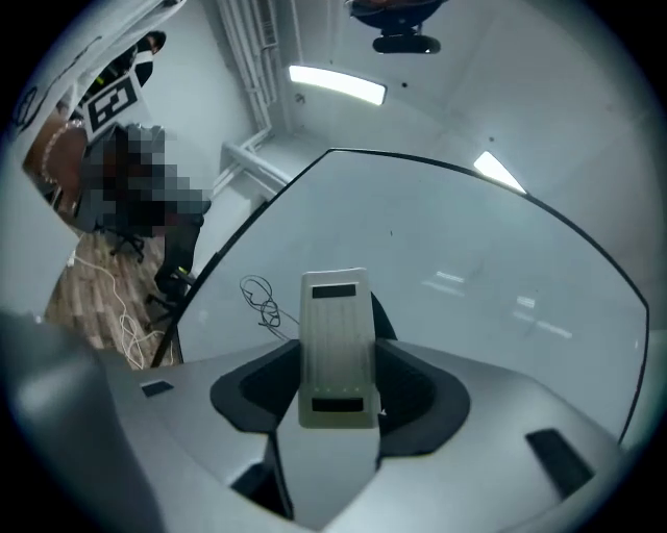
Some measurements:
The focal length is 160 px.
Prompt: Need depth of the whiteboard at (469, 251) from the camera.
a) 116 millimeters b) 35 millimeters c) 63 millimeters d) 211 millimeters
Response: d

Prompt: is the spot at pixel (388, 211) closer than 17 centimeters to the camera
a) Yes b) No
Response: b

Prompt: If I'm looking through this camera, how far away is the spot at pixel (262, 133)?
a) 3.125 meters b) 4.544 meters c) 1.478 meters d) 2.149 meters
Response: d

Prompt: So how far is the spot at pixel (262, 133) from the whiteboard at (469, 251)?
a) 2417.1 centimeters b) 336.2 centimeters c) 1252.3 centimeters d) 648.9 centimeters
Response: b

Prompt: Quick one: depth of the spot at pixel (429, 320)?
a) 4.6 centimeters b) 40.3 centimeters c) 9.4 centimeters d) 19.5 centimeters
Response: d

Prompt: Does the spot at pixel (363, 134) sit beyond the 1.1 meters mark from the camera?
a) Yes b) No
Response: a

